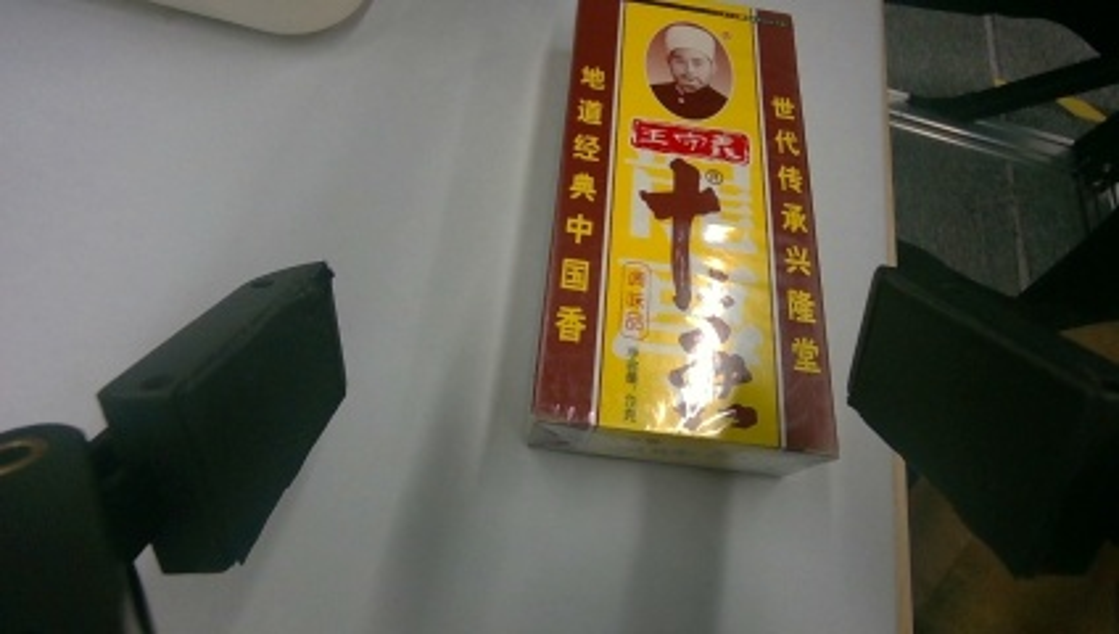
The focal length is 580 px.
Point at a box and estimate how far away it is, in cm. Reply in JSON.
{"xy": [684, 373], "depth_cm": 11.0}
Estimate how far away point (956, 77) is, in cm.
115.0
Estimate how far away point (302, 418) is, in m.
0.074
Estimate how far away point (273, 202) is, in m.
0.142
